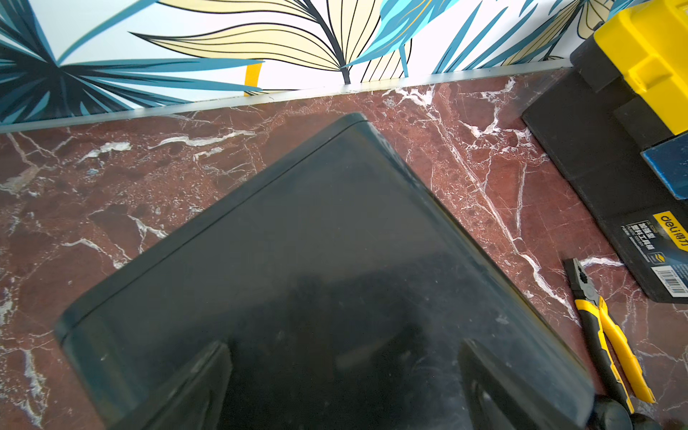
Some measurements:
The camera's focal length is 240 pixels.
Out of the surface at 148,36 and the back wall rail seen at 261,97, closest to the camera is the surface at 148,36.
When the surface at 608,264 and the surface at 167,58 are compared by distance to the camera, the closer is the surface at 167,58.
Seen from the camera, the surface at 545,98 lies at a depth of 37.2 cm.
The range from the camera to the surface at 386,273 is 11.9 cm.
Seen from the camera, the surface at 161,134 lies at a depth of 31.6 cm.
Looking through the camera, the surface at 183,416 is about 7.0 cm away.
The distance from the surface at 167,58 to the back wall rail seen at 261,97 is 11.4 cm.
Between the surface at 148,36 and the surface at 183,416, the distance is 35.3 cm.
